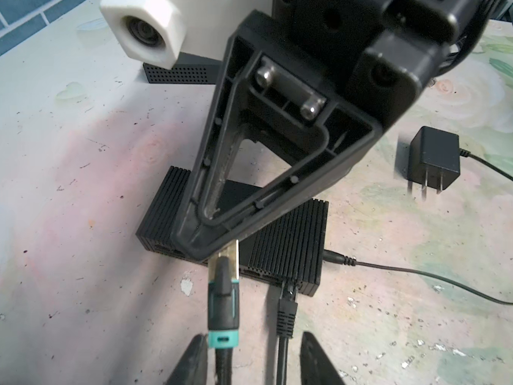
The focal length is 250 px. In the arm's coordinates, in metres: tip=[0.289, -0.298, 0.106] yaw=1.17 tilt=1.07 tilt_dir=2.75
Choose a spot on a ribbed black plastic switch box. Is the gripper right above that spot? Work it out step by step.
Ribbed black plastic switch box: at (290, 247)
Going straight down, the gripper lands at: (249, 363)
Offset right in the picture ≈ 0.030 m
Offset up in the picture ≈ 0.065 m
Picture right, in the arm's axes = (cos(yaw), sin(yaw)) = (cos(1.17), sin(1.17)) = (0.390, 0.921)
Picture up, in the arm's axes = (-sin(yaw), cos(yaw)) = (-0.921, 0.390)
Move = offset right · picture right + offset up · picture up = 0.030 · (0.390, 0.921) + 0.065 · (-0.921, 0.390) = (-0.048, 0.053) m
Goal = tip + move = (0.289, -0.298) + (-0.048, 0.053) = (0.241, -0.245) m
Length of the move = √((-0.048)² + 0.053²) = 0.072 m
Lined up (within 0.02 m)? 0.072 ≥ 0.02, so no
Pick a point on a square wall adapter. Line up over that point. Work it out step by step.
Square wall adapter: at (434, 158)
Going straight down, the gripper lands at: (249, 363)
Offset right in the picture ≈ 0.172 m
Offset up in the picture ≈ 0.147 m
Picture right, in the arm's axes = (cos(yaw), sin(yaw)) = (cos(1.17), sin(1.17)) = (0.390, 0.921)
Picture up, in the arm's axes = (-sin(yaw), cos(yaw)) = (-0.921, 0.390)
Move = offset right · picture right + offset up · picture up = 0.172 · (0.390, 0.921) + 0.147 · (-0.921, 0.390) = (-0.068, 0.216) m
Goal = tip + move = (0.289, -0.298) + (-0.068, 0.216) = (0.221, -0.082) m
Length of the move = √((-0.068)² + 0.216²) = 0.226 m
Lined up before moving (within 0.02 m)? 0.226 ≥ 0.02, so no
